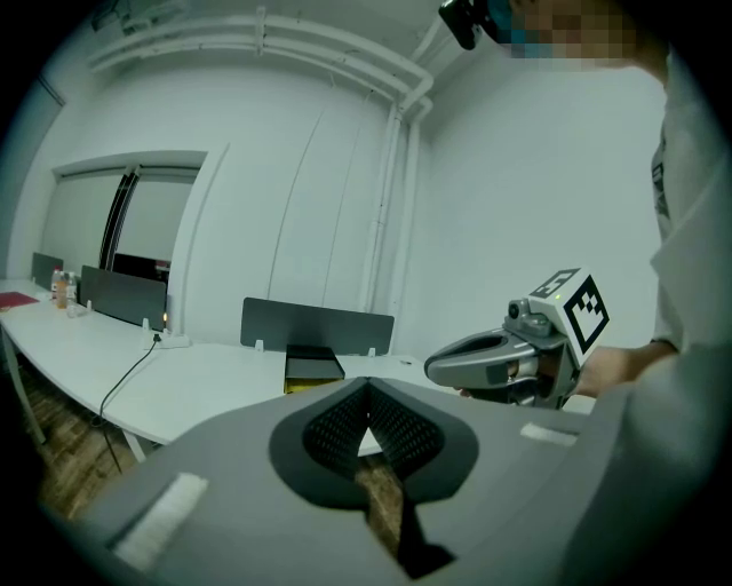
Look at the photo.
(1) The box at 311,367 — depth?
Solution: 575 mm.
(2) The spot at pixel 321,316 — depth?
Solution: 839 mm.
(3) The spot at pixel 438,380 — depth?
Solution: 155 mm.
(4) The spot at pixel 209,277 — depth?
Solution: 708 mm.
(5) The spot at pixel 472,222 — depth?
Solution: 886 mm.
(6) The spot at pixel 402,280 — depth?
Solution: 1066 mm.
